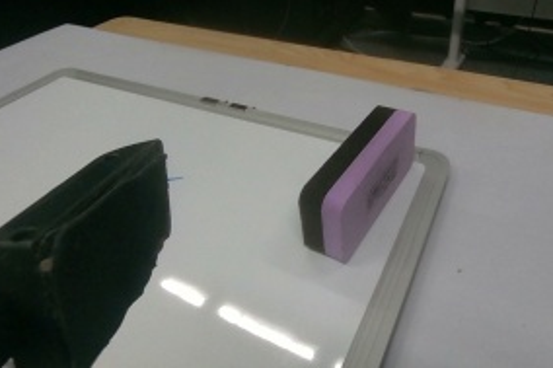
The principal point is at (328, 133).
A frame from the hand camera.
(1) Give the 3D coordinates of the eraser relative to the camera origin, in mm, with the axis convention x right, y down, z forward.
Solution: (11, 32, 234)
